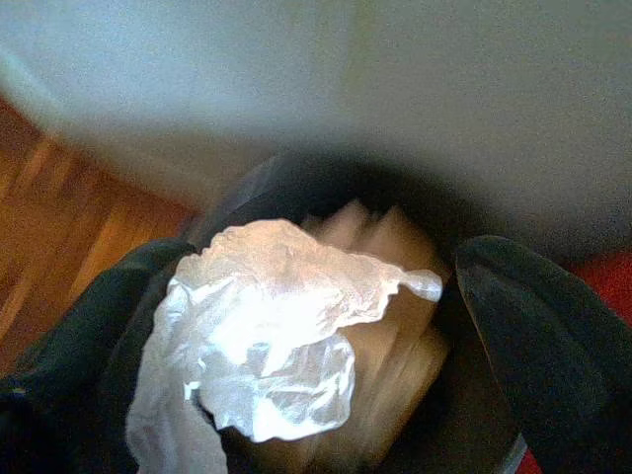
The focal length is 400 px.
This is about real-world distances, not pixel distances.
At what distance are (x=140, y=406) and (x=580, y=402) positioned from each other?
0.07 meters

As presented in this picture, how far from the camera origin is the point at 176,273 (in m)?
0.09

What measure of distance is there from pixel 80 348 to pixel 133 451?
0.075 feet

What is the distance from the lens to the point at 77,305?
65 mm

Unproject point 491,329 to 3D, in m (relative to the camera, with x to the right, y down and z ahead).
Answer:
(0.038, 0.021, 0.087)

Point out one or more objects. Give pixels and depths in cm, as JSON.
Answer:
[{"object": "crumpled white plastic wrapper", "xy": [268, 337], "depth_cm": 10.0}]

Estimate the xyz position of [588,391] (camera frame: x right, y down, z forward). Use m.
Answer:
(0.042, 0.025, 0.062)

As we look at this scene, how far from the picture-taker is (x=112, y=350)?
0.06m

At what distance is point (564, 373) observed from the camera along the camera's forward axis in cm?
6.7

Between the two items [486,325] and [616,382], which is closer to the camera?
[616,382]

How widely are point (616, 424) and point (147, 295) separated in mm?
76

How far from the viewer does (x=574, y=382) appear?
0.212ft

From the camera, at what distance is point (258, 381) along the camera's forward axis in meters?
0.10

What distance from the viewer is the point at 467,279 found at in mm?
94

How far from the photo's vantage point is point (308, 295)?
0.09 metres
